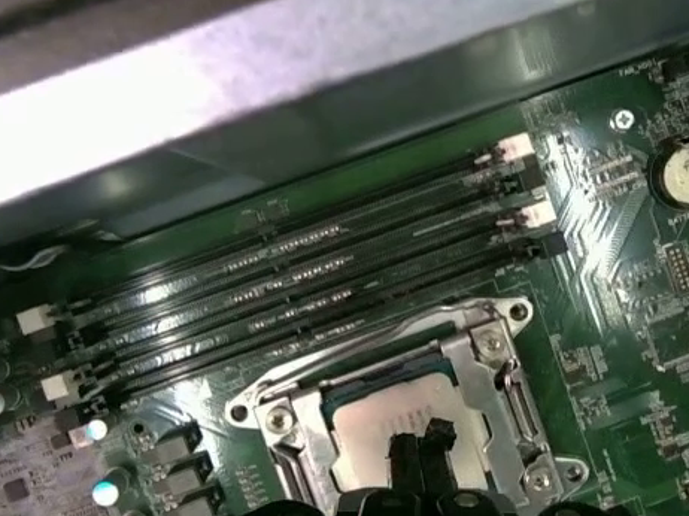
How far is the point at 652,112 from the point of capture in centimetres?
18.3

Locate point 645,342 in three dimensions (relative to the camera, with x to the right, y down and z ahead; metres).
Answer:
(0.098, 0.028, 0.189)

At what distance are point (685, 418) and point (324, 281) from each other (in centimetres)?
12.7

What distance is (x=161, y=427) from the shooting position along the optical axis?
0.195m

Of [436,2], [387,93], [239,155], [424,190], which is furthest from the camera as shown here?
[424,190]

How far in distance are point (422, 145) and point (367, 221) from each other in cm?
3.0

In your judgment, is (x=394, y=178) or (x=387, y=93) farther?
(x=394, y=178)

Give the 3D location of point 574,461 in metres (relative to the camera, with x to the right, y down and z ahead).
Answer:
(0.075, 0.066, 0.190)

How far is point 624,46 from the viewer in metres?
0.165

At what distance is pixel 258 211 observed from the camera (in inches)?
7.43

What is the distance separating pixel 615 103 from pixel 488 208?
54 millimetres

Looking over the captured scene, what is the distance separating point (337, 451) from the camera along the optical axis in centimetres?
18.7

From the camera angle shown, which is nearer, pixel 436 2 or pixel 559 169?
pixel 436 2

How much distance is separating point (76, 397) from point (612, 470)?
0.556 ft

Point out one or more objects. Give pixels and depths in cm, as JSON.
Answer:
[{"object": "green circuit board", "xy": [683, 310], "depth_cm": 18.7}]

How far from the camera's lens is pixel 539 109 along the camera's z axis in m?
0.185

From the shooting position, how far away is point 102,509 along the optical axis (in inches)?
7.78

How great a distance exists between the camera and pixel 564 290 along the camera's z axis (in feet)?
0.617
